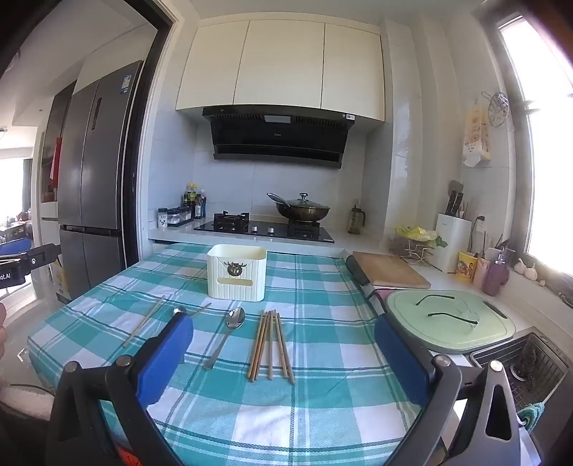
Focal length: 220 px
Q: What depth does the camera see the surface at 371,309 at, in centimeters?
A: 56
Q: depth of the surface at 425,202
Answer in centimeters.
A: 94
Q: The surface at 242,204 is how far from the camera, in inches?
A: 61
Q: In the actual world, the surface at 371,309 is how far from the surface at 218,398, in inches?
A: 18
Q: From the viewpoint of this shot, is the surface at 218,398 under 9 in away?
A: no
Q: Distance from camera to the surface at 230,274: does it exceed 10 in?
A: yes
